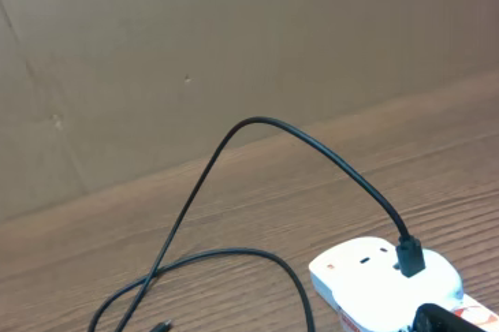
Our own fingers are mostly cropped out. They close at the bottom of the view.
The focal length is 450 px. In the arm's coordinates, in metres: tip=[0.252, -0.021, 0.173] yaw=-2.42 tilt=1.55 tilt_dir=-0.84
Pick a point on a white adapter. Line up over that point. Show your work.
White adapter: at (375, 298)
Where the gripper would land: below the picture
Offset right in the picture ≈ 0.065 m
Offset up in the picture ≈ 0.130 m
Picture right, in the arm's axes = (cos(yaw), sin(yaw)) = (cos(-2.42), sin(-2.42)) = (-0.751, -0.661)
Picture up, in the arm's axes = (-sin(yaw), cos(yaw)) = (0.661, -0.751)
Move = offset right × picture right + offset up × picture up = 0.065 × (-0.751, -0.661) + 0.130 × (0.661, -0.751) = (0.037, -0.141) m
Goal = tip + move = (0.252, -0.021) + (0.037, -0.141) = (0.289, -0.162) m
Length of the move = √(0.037² + (-0.141)²) = 0.146 m
Lined up to begin with (within 0.02 m)? 0.146 ≥ 0.02, so no
